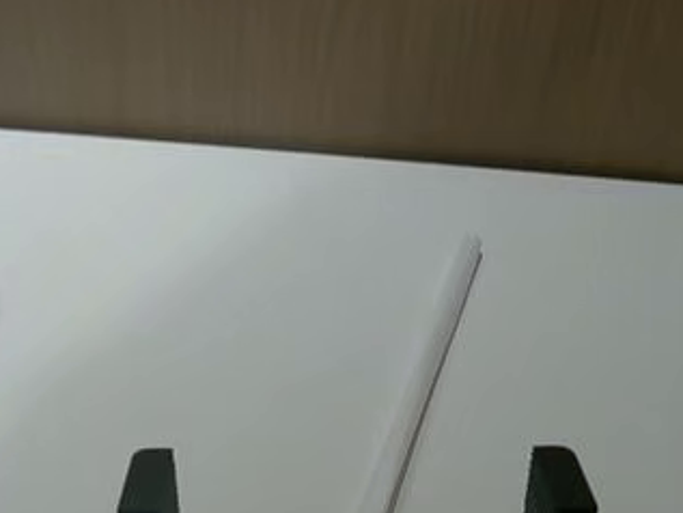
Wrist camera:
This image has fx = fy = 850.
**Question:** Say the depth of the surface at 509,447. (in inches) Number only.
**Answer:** 10.3

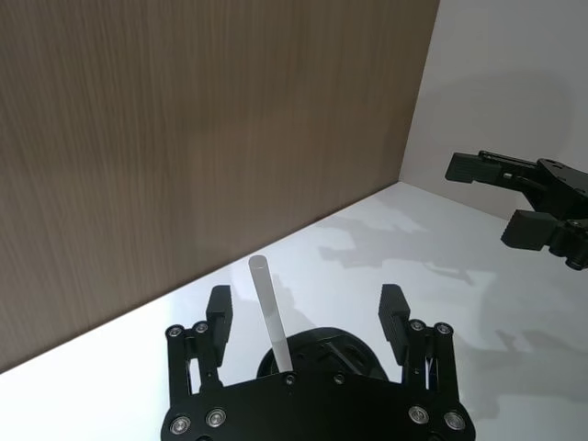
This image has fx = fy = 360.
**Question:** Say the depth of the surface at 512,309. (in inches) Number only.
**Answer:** 18.3

